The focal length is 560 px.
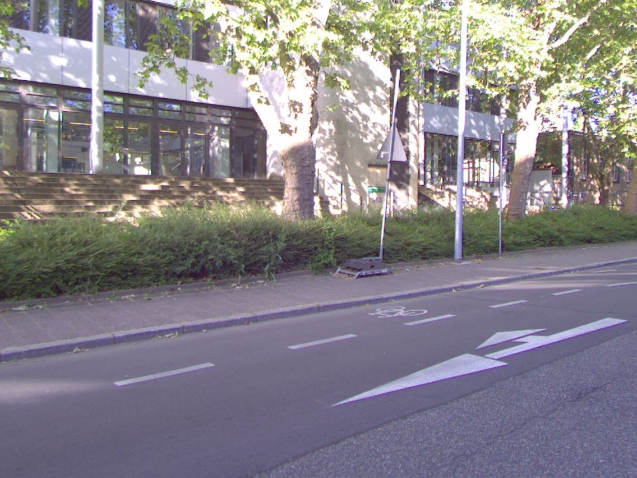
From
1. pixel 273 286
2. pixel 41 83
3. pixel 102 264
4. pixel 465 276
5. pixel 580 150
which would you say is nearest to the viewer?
pixel 102 264

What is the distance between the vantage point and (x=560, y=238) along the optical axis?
17.5 metres

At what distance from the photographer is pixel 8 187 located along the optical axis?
1417 centimetres

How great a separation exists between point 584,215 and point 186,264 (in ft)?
55.8

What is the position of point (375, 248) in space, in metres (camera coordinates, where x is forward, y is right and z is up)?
(12.09, 1.22, -0.19)

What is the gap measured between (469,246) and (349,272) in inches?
189

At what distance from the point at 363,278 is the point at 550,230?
8936 mm

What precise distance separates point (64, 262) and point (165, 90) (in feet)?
51.4

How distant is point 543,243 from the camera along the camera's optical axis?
17.0 meters

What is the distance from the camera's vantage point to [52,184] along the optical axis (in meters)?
15.2

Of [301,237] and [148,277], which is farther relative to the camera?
[301,237]

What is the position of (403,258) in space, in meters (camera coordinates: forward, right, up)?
(12.86, 1.93, -0.43)

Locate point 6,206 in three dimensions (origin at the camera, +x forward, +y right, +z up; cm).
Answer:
(1329, -763, 77)

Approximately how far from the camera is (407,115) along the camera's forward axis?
969 inches

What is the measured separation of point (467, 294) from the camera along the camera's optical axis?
9.73 m

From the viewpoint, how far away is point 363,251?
466 inches

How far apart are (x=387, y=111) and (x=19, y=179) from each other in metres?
14.7

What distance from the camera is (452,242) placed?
1413cm

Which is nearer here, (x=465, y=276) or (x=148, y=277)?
(x=148, y=277)

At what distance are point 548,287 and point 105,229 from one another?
8.07 m

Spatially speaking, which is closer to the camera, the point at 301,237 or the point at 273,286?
the point at 273,286

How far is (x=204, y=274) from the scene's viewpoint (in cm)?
961

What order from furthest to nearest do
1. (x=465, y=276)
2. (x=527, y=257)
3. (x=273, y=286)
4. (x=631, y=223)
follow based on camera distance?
(x=631, y=223) > (x=527, y=257) > (x=465, y=276) > (x=273, y=286)
